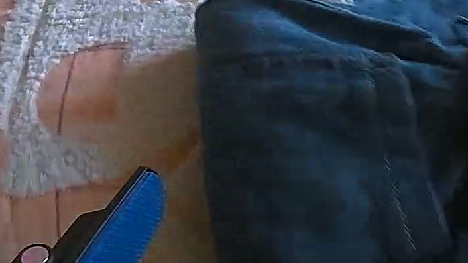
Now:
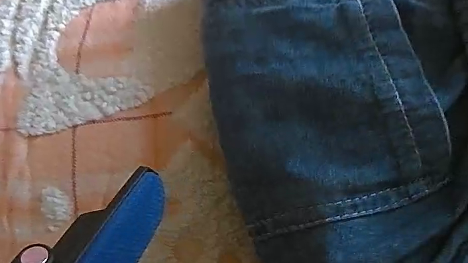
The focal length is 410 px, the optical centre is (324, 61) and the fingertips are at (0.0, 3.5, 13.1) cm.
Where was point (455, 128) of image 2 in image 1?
[452, 219]
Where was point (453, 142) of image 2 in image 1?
[450, 234]
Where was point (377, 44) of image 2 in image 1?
[381, 130]
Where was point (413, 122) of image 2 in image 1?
[410, 216]
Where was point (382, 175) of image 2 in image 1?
out of view
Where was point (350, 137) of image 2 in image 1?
[345, 227]
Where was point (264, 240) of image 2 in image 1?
out of view
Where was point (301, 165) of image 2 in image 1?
[293, 250]
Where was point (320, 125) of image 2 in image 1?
[316, 215]
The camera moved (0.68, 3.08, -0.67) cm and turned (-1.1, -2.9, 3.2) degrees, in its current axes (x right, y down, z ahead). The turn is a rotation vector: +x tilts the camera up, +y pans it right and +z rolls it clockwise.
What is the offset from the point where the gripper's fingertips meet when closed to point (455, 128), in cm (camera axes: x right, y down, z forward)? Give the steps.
In image 1: (452, 219)
Lens distortion: too large to triangulate
Estimated depth ≈ 14.4 cm
Right of the camera ≈ 4.8 cm
Down from the camera ≈ 2.4 cm
From the fingertips = (right, down, depth) - fingertips = (4.8, 2.4, 14.4) - (0.0, 3.5, 13.1) = (4.8, -1.1, 1.3) cm
Between the fingers? no
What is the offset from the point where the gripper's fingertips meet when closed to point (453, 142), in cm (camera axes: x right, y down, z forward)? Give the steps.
In image 1: (450, 234)
Lens distortion: too large to triangulate
Estimated depth ≈ 14.1 cm
Right of the camera ≈ 4.6 cm
Down from the camera ≈ 2.9 cm
From the fingertips = (right, down, depth) - fingertips = (4.6, 2.9, 14.1) - (0.0, 3.5, 13.1) = (4.6, -0.6, 1.0) cm
Between the fingers? maybe
